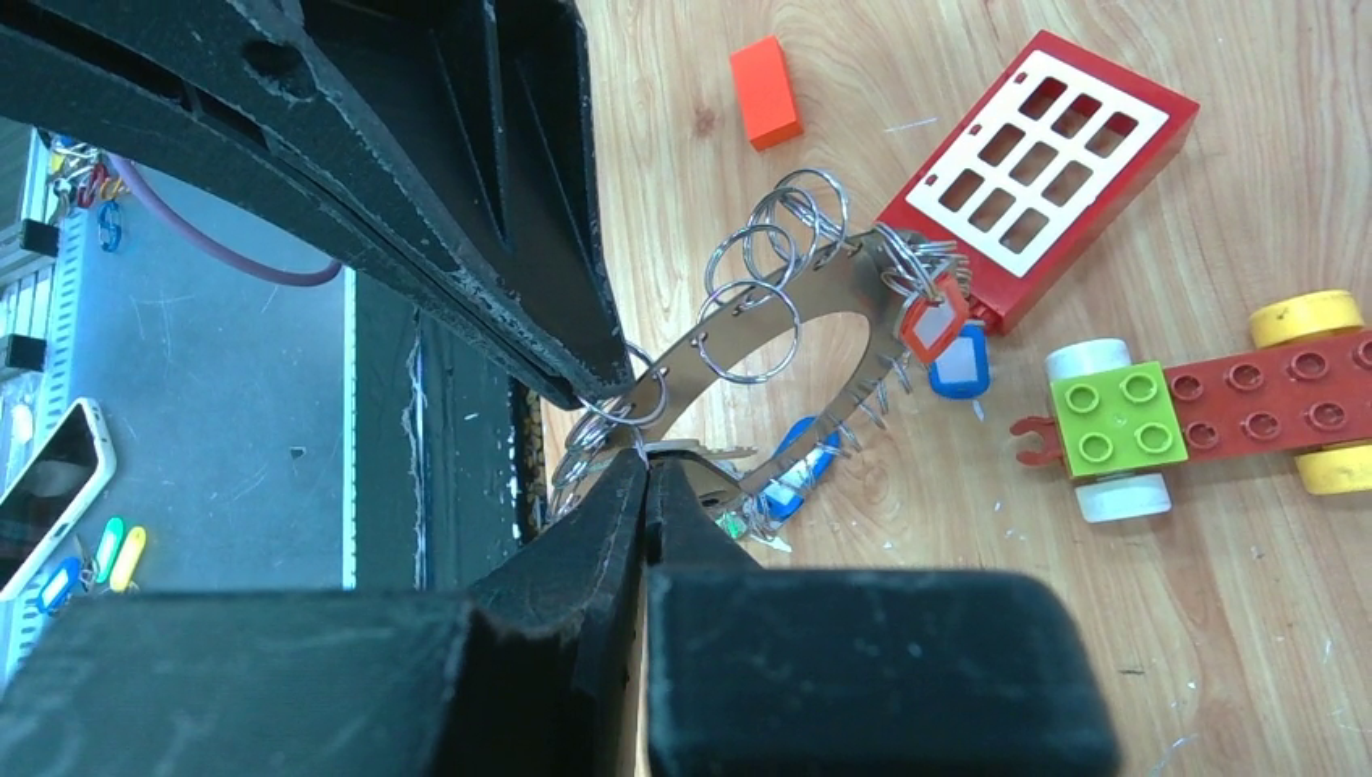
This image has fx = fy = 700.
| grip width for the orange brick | 1.0in. |
